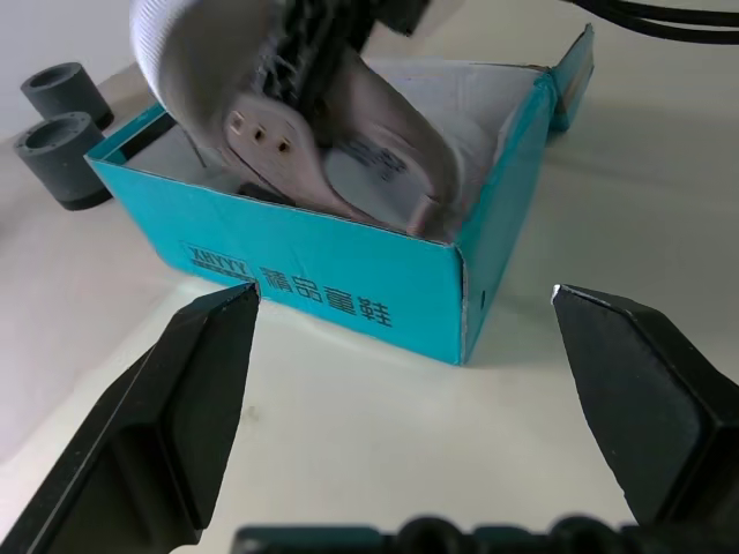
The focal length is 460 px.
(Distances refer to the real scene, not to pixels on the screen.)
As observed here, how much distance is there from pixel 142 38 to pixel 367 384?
0.155 m

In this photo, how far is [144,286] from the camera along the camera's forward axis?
10.26 inches

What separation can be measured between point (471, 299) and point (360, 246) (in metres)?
0.045

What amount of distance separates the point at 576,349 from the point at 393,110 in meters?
0.109

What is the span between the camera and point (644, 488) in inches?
2.80

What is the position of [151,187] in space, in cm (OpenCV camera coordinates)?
(-9.8, -4.1, 20.5)

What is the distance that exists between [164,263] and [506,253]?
194 millimetres

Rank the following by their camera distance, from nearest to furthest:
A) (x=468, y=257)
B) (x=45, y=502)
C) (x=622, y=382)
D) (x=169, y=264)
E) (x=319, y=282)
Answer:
1. (x=45, y=502)
2. (x=622, y=382)
3. (x=468, y=257)
4. (x=319, y=282)
5. (x=169, y=264)

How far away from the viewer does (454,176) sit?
0.181 m

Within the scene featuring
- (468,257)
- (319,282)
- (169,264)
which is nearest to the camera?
(468,257)

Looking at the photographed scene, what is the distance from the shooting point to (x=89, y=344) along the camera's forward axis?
0.239 metres

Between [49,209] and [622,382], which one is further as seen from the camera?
[49,209]

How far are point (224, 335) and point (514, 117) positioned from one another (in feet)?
0.539

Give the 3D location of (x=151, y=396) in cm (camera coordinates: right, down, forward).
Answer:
(-3.0, 1.7, 6.3)

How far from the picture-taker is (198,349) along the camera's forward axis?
2.79 inches

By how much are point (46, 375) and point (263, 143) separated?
0.171 m

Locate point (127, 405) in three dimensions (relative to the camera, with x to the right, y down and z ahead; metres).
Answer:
(-0.033, 0.018, 0.062)

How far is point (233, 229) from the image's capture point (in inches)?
7.72

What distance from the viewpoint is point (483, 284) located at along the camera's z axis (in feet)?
0.600

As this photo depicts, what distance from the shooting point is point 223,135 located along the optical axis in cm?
17.4

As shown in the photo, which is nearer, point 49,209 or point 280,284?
point 280,284

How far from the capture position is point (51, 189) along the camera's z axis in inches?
11.95

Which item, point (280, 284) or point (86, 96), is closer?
point (280, 284)
